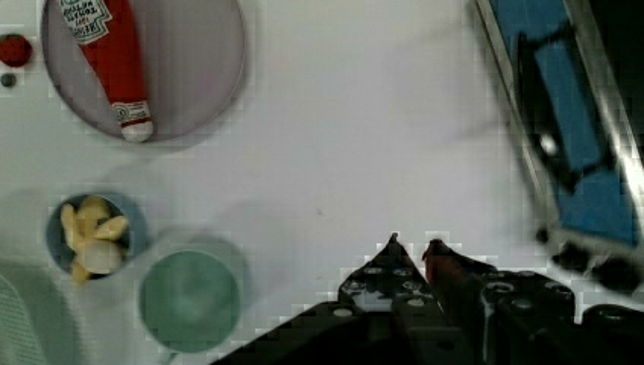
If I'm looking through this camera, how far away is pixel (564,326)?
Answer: 9.1 centimeters
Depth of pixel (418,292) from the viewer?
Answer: 12.2 centimeters
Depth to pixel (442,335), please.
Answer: 8.8 centimeters
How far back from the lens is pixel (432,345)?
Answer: 8.3 centimeters
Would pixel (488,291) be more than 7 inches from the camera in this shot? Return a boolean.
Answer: false
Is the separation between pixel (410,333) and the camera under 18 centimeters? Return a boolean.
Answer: true
